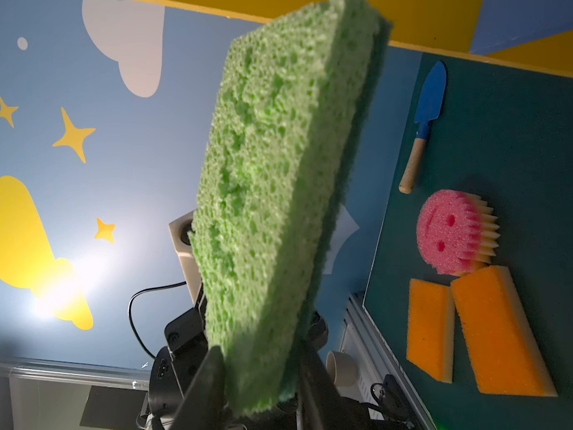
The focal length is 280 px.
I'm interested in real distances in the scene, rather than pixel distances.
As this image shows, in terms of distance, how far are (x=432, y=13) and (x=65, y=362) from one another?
1.017 meters

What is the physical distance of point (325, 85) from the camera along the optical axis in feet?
0.216

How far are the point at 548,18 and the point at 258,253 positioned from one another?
0.223 metres

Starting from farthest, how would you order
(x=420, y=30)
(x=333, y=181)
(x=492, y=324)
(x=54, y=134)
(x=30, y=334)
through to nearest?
(x=30, y=334)
(x=54, y=134)
(x=492, y=324)
(x=420, y=30)
(x=333, y=181)

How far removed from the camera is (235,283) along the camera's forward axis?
89 mm

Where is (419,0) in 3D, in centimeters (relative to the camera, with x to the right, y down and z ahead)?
(9.9, -15.2, 21.5)

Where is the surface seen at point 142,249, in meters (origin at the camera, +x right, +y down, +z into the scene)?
(-0.354, 0.076, 0.653)

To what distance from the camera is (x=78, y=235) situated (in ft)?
2.047

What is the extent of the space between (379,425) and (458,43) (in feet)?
1.552

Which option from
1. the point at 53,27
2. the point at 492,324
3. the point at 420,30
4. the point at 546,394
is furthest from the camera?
the point at 53,27

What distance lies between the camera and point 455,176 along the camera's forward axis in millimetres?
437

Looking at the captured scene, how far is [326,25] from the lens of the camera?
2.61 inches

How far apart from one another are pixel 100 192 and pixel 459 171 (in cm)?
69.7

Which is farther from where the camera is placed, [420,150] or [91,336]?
[91,336]

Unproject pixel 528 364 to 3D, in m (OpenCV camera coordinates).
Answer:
(0.228, 0.133, 0.306)

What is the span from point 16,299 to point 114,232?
1.059 ft

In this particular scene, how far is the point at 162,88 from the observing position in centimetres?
55.3

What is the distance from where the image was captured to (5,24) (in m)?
0.478

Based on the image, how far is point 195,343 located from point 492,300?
32.5cm

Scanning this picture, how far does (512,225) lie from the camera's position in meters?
0.350

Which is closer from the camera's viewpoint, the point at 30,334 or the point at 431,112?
the point at 431,112

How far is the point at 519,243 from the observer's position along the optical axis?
34.2 centimetres

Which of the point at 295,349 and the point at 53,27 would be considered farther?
the point at 53,27
